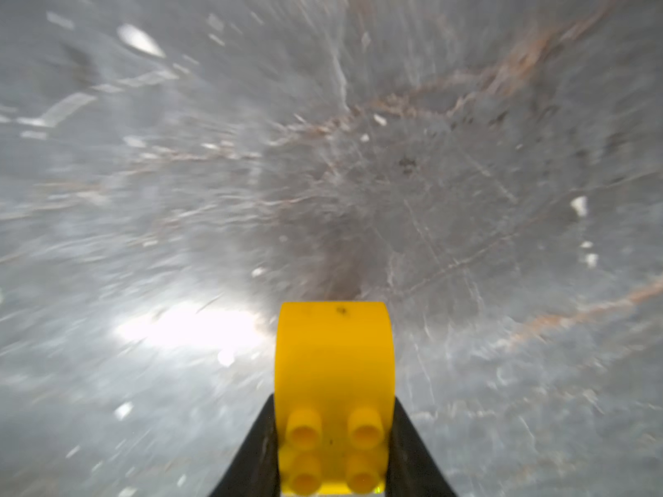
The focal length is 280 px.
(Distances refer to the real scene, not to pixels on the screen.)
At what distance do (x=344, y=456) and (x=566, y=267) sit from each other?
113 mm

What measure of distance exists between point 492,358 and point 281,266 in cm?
10.3

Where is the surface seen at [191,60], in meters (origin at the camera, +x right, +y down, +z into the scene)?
(-0.042, -0.053, 0.086)

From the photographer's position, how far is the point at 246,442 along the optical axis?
0.232ft

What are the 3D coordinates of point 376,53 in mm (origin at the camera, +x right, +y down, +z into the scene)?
(14, -58, 88)

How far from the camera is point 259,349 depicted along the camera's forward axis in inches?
4.58

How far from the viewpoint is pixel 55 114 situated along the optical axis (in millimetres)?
88

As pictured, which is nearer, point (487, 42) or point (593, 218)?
point (487, 42)

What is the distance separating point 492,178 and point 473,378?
0.281 ft

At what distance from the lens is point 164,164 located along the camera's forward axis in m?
0.09

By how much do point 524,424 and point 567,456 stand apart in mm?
38

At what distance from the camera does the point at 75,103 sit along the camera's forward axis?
0.09m

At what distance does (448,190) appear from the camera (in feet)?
0.34

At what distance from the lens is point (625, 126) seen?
0.327 feet

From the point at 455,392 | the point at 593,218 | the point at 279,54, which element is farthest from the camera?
the point at 455,392

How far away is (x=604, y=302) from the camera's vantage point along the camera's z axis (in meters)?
0.12

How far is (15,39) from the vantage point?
8.1 cm

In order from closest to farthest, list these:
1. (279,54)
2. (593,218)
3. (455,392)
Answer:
(279,54) → (593,218) → (455,392)

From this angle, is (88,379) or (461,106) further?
(88,379)

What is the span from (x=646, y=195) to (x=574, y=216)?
0.097 ft

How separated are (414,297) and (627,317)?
10.2cm

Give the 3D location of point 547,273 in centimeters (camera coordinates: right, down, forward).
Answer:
(9.1, 1.0, 11.5)

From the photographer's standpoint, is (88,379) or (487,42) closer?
(487,42)
